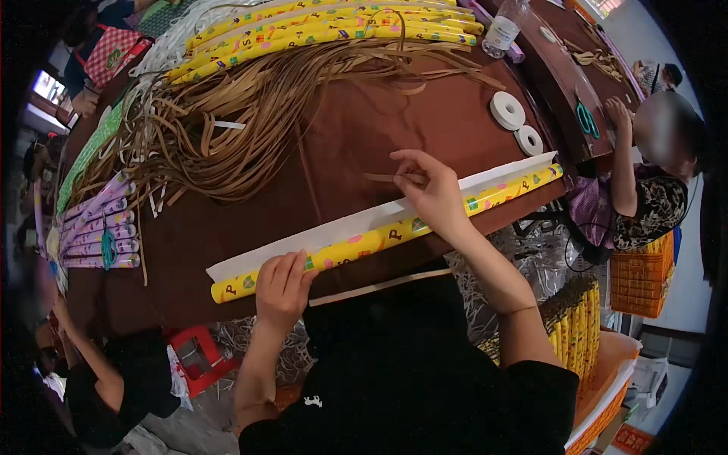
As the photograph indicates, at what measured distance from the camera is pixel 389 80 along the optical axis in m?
0.365

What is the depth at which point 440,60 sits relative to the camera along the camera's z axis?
36.8cm

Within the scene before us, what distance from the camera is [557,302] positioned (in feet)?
2.124

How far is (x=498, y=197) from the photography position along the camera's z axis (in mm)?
339

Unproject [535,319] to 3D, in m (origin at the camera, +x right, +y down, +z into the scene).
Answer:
(0.242, 0.128, 0.242)

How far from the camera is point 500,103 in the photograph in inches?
14.26

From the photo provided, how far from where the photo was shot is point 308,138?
351mm

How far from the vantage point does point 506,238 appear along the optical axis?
3.593ft

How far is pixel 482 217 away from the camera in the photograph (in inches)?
13.70

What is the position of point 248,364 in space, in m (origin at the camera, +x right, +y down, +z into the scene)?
(-0.180, 0.213, 0.287)

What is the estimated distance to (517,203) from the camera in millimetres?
355

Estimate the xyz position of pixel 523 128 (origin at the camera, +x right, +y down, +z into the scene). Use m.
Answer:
(0.332, -0.206, 0.367)

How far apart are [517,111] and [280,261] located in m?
0.524
